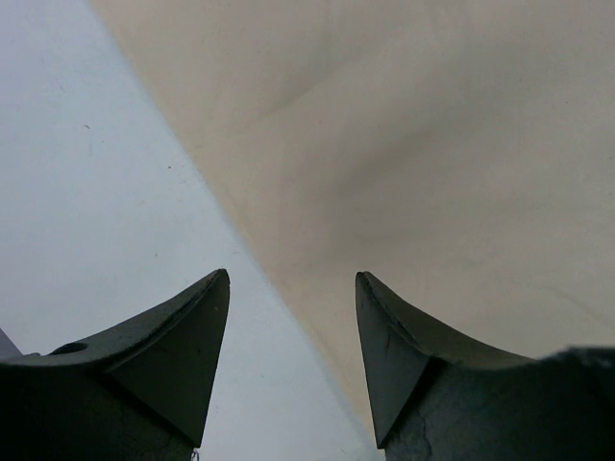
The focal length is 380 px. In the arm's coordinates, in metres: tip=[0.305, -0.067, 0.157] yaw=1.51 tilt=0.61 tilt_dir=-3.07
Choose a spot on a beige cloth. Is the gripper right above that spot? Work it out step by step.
Beige cloth: pixel (421, 143)
Where the gripper would land: (319, 207)
Error right in the picture ≈ 0.070 m
Error up in the picture ≈ 0.046 m
Picture right, in the arm's axes = (cos(yaw), sin(yaw)) = (cos(1.51), sin(1.51)) = (0.061, 0.998)
Picture up, in the arm's axes = (-sin(yaw), cos(yaw)) = (-0.998, 0.061)
Move = error right * picture right + error up * picture up = 0.070 * (0.061, 0.998) + 0.046 * (-0.998, 0.061) = (-0.042, 0.073) m
New position = tip + move = (0.305, -0.067) + (-0.042, 0.073) = (0.263, 0.006) m
Length of the move = sqrt((-0.042)^2 + 0.073^2) = 0.084 m
Lined up (within 0.02 m)? 0.084 >= 0.02, so no
